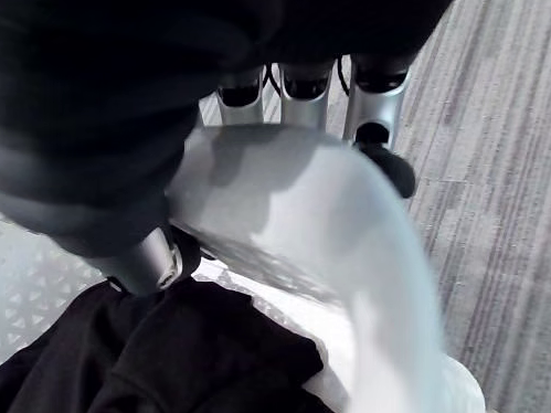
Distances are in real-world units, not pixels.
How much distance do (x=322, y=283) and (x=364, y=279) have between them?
0.011 metres

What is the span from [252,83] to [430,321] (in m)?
0.094

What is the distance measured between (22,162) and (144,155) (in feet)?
0.070

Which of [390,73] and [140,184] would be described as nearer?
[140,184]

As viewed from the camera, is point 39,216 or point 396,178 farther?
point 396,178

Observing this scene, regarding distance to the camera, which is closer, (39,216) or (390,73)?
(39,216)

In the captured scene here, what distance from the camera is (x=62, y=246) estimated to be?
3.21 inches

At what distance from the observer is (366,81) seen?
0.115m

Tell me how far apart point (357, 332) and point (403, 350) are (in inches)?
0.41

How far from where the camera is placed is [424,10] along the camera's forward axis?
75mm

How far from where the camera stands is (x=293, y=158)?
98 mm

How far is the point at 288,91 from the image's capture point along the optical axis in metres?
0.131

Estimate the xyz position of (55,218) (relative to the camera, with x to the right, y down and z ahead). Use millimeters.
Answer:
(-46, 2, 69)

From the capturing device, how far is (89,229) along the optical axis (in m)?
0.075

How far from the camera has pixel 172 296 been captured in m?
0.204

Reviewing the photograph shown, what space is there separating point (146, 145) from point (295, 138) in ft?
0.148

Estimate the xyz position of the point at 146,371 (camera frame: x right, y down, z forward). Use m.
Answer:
(-0.065, 0.083, 0.167)

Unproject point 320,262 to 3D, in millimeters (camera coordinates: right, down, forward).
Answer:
(11, 14, 90)

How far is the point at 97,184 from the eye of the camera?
66 millimetres

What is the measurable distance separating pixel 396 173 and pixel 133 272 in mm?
92

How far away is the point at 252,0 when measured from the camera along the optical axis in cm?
5.6
